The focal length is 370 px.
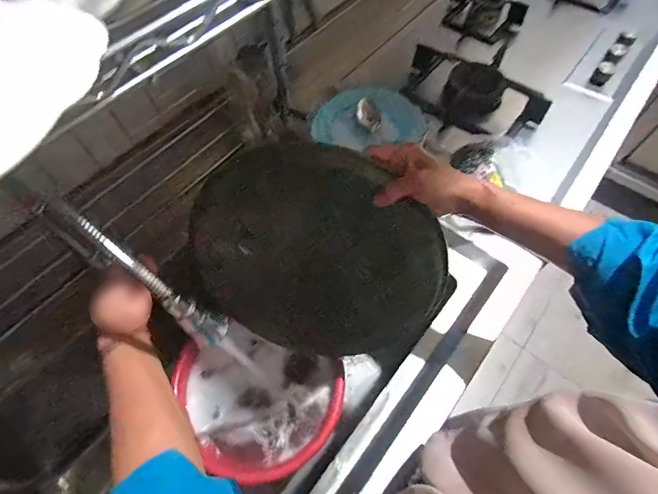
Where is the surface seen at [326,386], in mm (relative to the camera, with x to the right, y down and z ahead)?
(-5, 242, 649)

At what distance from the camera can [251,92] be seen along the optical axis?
1.820 feet

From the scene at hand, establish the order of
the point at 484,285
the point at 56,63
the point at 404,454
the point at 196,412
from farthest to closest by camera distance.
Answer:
the point at 196,412
the point at 484,285
the point at 404,454
the point at 56,63

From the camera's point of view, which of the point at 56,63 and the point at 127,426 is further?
the point at 127,426

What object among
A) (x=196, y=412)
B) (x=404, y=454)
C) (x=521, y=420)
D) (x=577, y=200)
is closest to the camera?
(x=521, y=420)

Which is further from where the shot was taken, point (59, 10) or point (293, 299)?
point (293, 299)

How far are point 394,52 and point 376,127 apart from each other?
524mm

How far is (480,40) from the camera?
0.85 meters

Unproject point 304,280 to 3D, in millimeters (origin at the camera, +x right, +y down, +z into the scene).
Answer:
(-43, 58, 652)

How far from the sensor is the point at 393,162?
1.315 feet

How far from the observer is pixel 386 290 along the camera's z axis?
640 millimetres

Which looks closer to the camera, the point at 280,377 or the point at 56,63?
the point at 56,63

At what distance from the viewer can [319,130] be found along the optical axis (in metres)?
0.70

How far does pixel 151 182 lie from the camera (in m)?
0.57

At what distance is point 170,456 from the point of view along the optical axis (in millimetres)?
321

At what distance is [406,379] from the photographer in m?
0.53

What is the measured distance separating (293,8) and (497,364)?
1.31 metres

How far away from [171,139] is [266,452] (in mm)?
511

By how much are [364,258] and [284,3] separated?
18.17 inches

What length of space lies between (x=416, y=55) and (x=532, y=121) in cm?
26.8

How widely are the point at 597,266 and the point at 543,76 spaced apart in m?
0.63

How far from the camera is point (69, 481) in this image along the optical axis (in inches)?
29.20

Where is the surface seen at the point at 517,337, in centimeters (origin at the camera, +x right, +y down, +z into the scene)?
(68.6, 33.1, 136.4)
